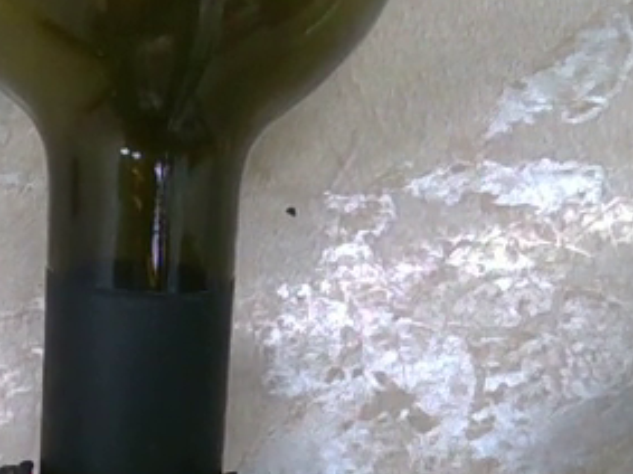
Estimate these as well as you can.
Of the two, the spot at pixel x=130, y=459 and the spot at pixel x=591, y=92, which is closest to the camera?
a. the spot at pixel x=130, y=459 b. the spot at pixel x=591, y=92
a.
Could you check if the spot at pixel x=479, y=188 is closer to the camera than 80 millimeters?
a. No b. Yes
a.
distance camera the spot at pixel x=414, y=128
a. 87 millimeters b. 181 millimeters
b.
